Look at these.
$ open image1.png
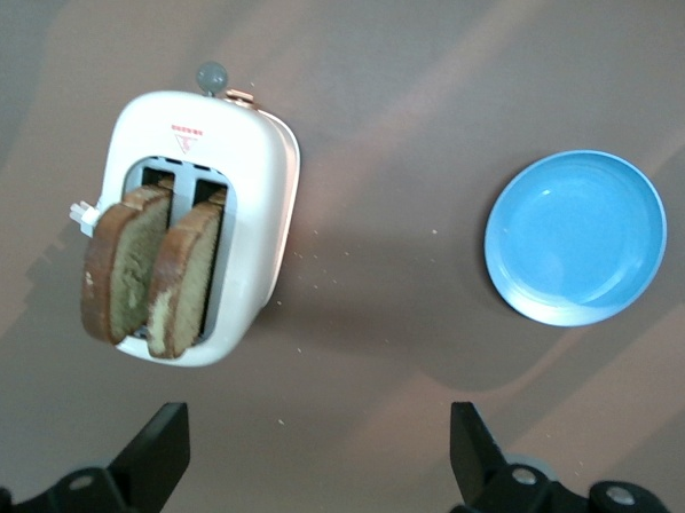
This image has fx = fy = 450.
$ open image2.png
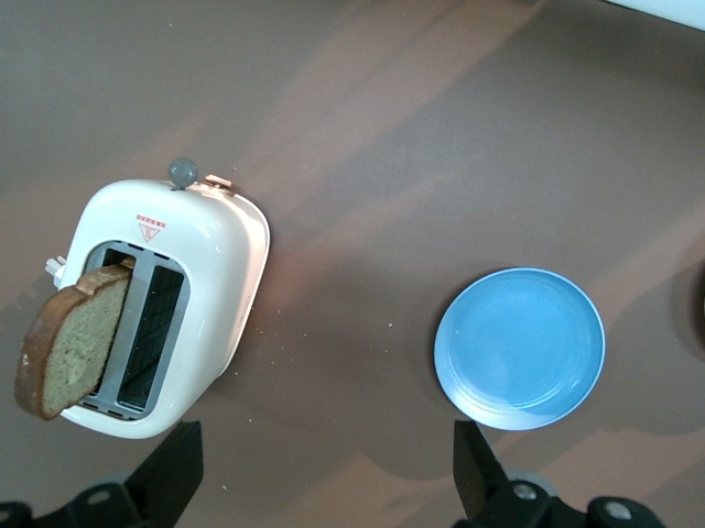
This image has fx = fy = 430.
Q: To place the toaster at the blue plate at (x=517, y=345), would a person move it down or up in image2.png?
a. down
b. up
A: a
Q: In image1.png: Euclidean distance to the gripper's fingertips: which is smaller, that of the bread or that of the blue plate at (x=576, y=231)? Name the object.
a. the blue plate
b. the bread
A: b
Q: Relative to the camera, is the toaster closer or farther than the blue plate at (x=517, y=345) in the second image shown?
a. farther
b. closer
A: b
